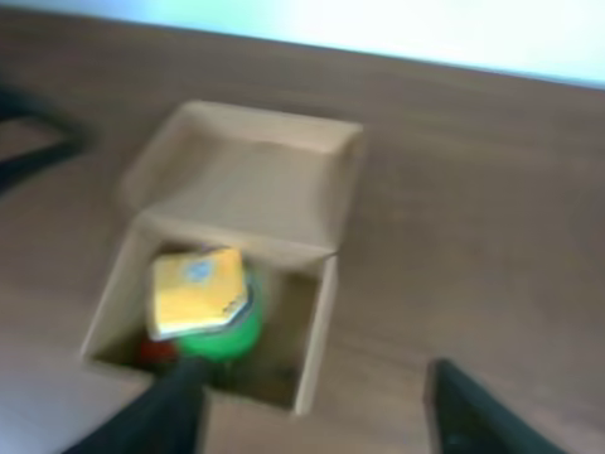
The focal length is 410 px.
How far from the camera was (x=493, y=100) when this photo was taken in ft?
1.702

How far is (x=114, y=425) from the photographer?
0.063 metres

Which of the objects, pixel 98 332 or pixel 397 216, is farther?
pixel 397 216

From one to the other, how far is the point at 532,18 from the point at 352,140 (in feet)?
0.910

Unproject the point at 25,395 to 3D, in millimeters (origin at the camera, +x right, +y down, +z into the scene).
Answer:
(-289, 176, 437)

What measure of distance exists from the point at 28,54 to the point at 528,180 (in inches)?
28.76

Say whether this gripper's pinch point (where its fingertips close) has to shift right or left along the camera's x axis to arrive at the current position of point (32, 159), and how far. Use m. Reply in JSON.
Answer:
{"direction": "left", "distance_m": 0.150}

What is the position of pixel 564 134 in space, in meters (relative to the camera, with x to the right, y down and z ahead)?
(0.325, -0.115, 0.490)

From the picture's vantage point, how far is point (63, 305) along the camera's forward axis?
0.471 metres

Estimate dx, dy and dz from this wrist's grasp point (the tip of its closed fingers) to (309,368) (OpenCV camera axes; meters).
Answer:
(0.002, 0.081, 0.240)

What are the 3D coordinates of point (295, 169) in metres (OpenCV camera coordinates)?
(-0.006, -0.059, 0.422)

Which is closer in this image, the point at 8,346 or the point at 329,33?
the point at 8,346

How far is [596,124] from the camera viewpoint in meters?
0.491

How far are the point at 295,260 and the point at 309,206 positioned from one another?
0.173ft

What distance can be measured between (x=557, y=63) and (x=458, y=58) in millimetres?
125

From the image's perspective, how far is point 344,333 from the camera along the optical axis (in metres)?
0.428

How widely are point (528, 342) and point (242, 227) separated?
1.012 feet

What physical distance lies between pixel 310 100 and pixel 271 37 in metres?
0.132

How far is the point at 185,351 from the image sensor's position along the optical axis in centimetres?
39.0

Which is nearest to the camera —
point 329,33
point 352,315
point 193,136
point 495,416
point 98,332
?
point 495,416

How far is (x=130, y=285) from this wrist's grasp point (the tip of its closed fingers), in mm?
336

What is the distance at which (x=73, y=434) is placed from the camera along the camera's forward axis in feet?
1.370

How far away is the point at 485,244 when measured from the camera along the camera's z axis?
1.469 feet

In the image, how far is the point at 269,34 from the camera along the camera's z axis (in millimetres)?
599

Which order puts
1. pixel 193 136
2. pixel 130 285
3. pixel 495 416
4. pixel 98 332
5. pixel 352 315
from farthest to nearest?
1. pixel 193 136
2. pixel 352 315
3. pixel 130 285
4. pixel 98 332
5. pixel 495 416

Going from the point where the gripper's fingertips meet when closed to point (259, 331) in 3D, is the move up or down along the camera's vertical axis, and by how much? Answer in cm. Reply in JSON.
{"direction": "down", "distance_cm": 7.0}
